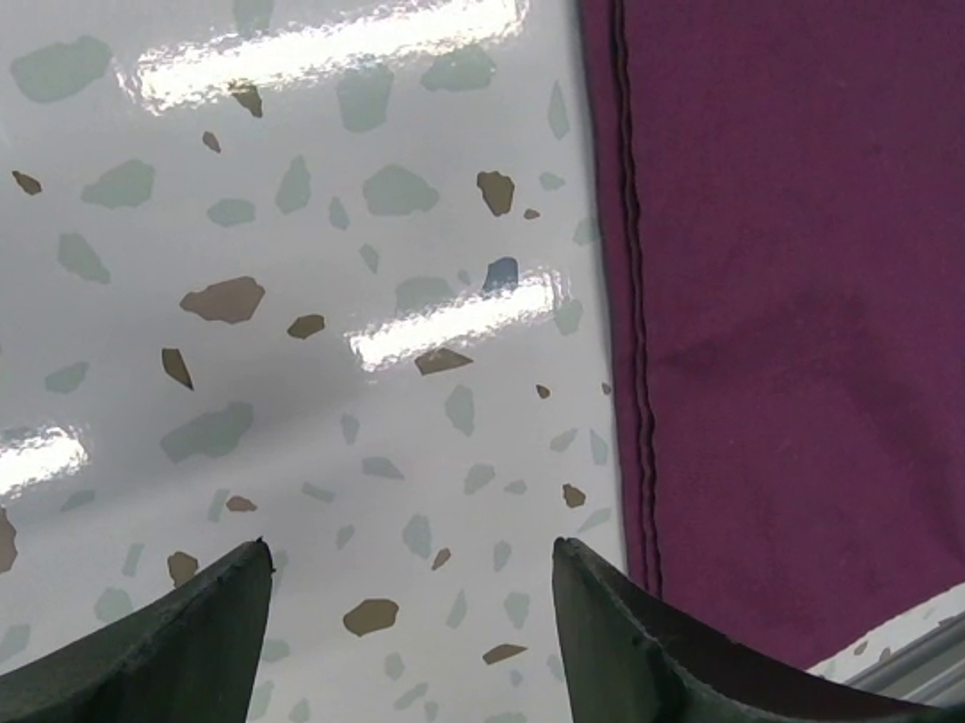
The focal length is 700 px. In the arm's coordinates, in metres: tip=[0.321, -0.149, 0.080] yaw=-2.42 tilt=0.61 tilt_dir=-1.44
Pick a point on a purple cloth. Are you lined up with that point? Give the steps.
Purple cloth: at (809, 196)
Where the gripper would land, going straight down: (338, 442)
Offset right in the picture ≈ 0.168 m
Offset up in the picture ≈ 0.070 m
Picture right, in the arm's axes = (cos(yaw), sin(yaw)) = (cos(-2.42), sin(-2.42)) = (-0.751, -0.661)
Picture up, in the arm's axes = (-sin(yaw), cos(yaw)) = (0.661, -0.751)
Move = offset right · picture right + offset up · picture up = 0.168 · (-0.751, -0.661) + 0.070 · (0.661, -0.751) = (-0.080, -0.164) m
Target = tip + move = (0.321, -0.149) + (-0.080, -0.164) = (0.241, -0.313) m
Length of the move = √((-0.080)² + (-0.164)²) = 0.182 m
Lined up (within 0.02 m)? 0.182 ≥ 0.02, so no
